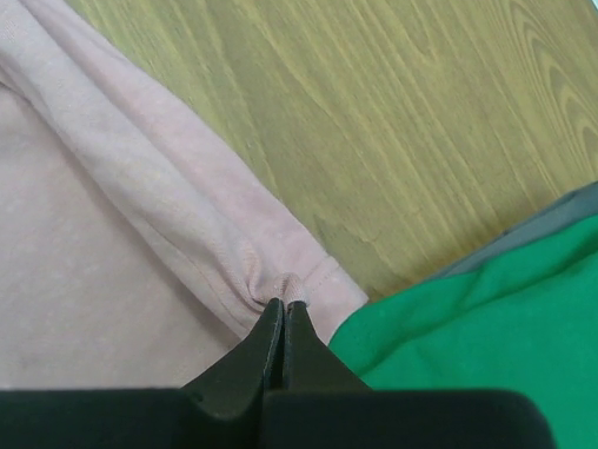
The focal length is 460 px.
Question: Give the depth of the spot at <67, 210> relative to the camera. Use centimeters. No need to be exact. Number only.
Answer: 19

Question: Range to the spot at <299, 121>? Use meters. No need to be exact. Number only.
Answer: 0.23

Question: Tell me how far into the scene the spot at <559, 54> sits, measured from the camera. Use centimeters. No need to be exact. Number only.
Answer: 29

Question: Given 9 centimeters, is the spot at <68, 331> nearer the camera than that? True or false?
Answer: false

